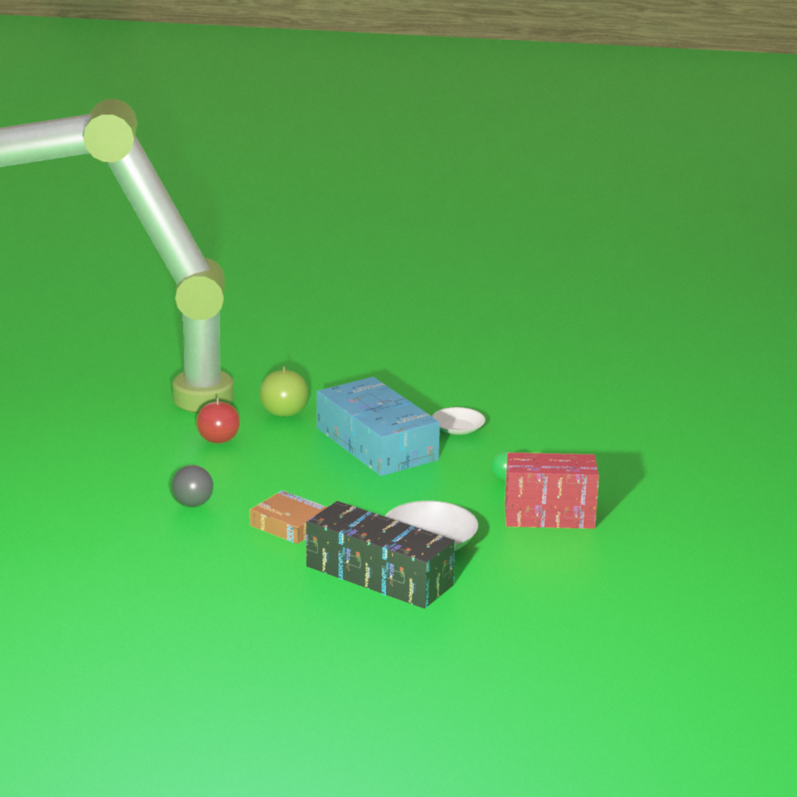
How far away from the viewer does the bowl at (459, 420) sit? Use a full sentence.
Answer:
The camera's distance to the bowl at (459, 420) comes out to 2.78 metres.
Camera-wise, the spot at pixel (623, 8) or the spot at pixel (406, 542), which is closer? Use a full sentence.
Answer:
In this photo, of the spot at pixel (623, 8) and the spot at pixel (406, 542), the one closer to the camera is the spot at pixel (406, 542).
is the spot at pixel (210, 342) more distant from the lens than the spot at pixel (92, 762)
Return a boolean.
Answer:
True
